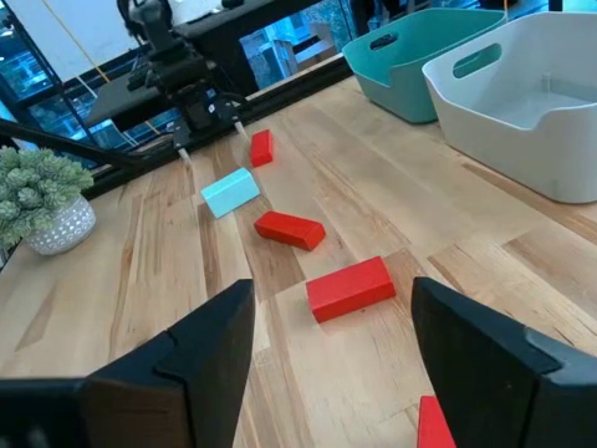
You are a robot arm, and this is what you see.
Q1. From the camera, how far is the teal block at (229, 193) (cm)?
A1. Approx. 48.0 centimetres

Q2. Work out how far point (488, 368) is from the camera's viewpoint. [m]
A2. Approx. 0.071 metres

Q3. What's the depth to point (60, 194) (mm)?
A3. Approx. 517 millimetres

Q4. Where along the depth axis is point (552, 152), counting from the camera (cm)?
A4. Approx. 27.7 centimetres

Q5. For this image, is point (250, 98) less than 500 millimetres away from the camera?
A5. No

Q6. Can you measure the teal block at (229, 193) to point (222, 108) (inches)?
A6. Approx. 11.8 inches

